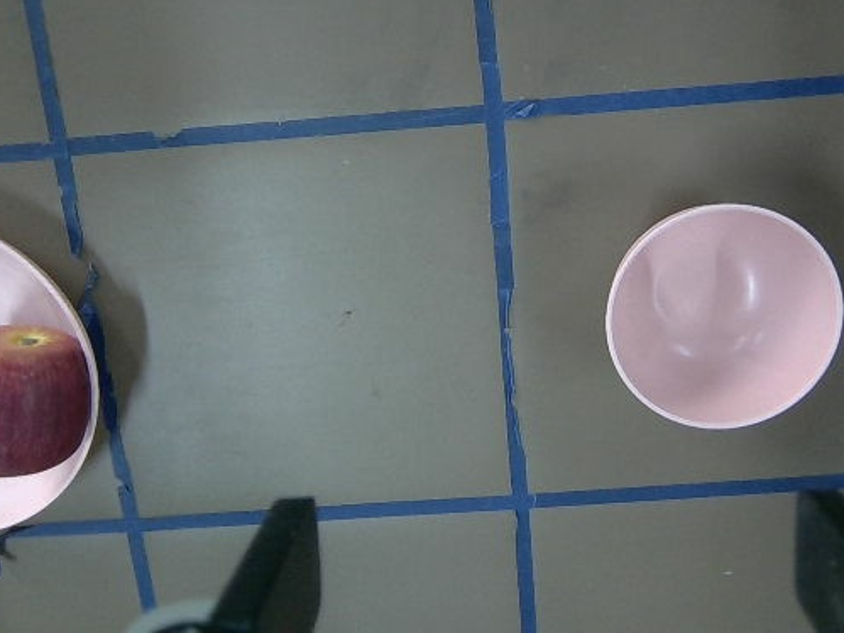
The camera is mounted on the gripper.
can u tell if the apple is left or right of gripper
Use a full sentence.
For alignment with the apple, the direction of travel is left.
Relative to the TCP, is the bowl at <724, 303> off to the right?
yes
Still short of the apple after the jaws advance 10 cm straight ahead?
yes
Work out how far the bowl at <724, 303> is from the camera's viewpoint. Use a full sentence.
Relative to the camera, the bowl at <724, 303> sits at a depth of 45 cm.
